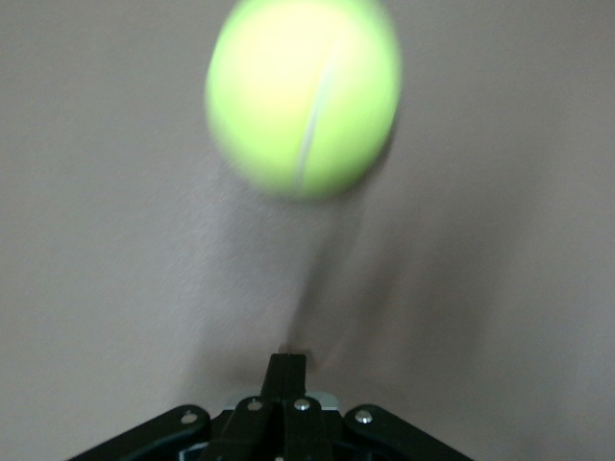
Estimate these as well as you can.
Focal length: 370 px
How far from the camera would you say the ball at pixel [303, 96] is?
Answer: The distance between the camera and the ball at pixel [303, 96] comes out to 127 mm.
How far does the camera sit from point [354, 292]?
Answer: Relative to the camera, point [354, 292] sits at a depth of 158 mm.
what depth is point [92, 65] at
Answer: From the lens, point [92, 65] is about 159 mm away.
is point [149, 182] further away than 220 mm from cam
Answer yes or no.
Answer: no
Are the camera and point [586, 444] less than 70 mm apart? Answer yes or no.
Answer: no
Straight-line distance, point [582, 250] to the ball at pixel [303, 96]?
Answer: The vector from point [582, 250] to the ball at pixel [303, 96] has a length of 135 mm.
